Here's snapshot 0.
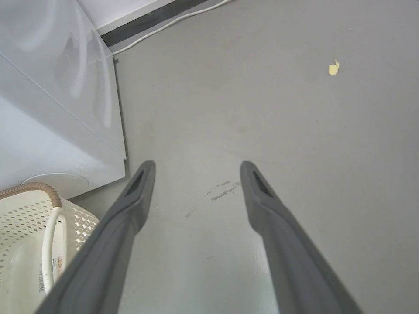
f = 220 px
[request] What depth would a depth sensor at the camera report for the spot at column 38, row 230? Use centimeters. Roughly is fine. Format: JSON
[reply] {"result_cm": 41}
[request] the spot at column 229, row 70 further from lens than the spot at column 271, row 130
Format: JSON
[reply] {"result": true}
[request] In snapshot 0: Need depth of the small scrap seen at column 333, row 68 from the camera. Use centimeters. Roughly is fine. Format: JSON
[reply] {"result_cm": 48}
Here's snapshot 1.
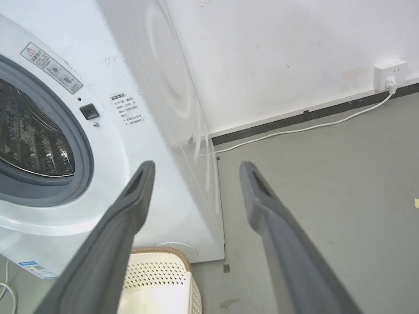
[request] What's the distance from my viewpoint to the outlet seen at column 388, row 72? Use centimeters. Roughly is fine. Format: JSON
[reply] {"result_cm": 78}
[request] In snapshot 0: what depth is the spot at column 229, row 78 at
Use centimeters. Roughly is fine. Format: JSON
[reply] {"result_cm": 53}
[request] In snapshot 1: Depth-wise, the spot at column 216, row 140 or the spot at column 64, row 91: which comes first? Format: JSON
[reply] {"result": "spot at column 64, row 91"}
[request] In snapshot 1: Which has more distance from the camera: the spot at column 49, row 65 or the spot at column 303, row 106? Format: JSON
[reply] {"result": "spot at column 303, row 106"}
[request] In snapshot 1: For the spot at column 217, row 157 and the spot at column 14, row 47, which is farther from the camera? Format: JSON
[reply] {"result": "spot at column 217, row 157"}
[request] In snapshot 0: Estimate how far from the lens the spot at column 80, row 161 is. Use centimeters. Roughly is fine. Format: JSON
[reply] {"result_cm": 33}
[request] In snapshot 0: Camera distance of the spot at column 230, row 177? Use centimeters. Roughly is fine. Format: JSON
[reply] {"result_cm": 42}
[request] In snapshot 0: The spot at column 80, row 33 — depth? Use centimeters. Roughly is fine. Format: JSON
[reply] {"result_cm": 47}
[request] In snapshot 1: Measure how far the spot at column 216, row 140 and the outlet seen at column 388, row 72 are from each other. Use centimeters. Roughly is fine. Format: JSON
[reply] {"result_cm": 66}
